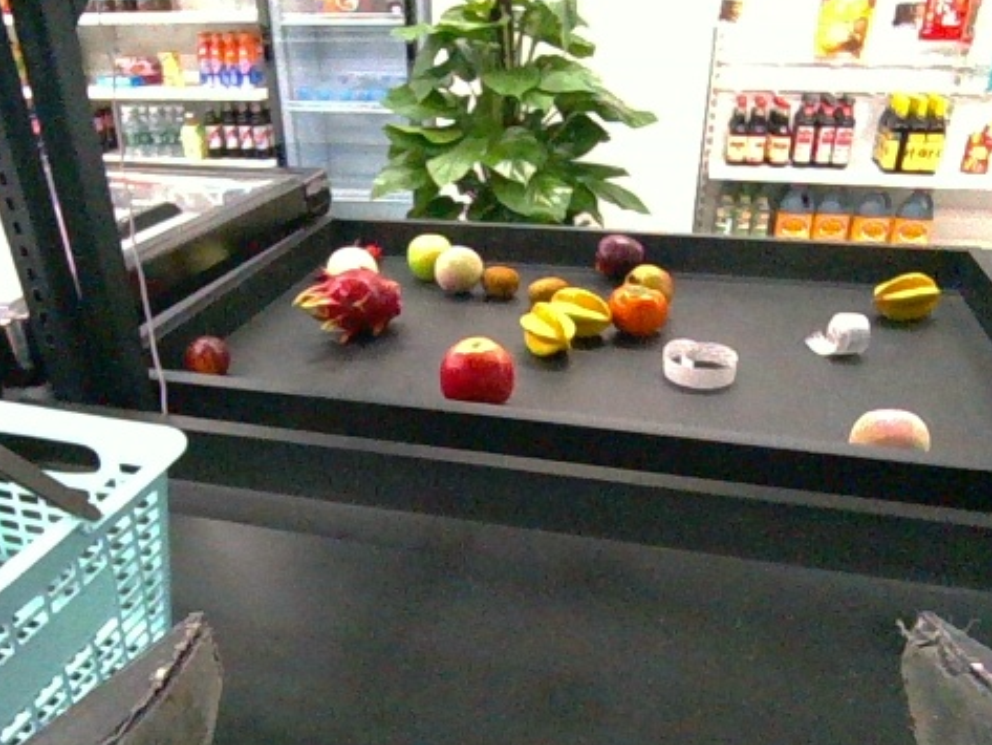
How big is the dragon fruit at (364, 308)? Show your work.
True size ≈ 11.7 cm
Endpoints: (325, 278), (386, 326)
Size in pixels = sqrt((386 - 325)^2 + (326 - 278)^2) = 78 px
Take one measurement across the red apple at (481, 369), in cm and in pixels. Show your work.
True size ≈ 9.2 cm
Endpoints: (441, 365), (512, 372)
Size in pixels = sqrt((512 - 441)^2 + (372 - 365)^2) = 71 px
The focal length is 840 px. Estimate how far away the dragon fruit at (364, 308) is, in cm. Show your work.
Distance = focal length * true size / size in pixels = 840 * 11.7 / 78 = 126.0 cm
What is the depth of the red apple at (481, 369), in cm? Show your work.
Distance = focal length * true size / size in pixels = 840 * 9.2 / 71 = 108.8 cm
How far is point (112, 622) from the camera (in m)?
0.56
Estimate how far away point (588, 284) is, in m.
1.49
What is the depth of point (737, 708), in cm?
63.2
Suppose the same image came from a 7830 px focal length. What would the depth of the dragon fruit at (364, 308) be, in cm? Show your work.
Distance = focal length * true size / size in pixels = 7830 * 11.7 / 78 = 1174.5 cm
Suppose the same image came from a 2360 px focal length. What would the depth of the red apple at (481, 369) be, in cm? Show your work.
Distance = focal length * true size / size in pixels = 2360 * 9.2 / 71 = 305.8 cm
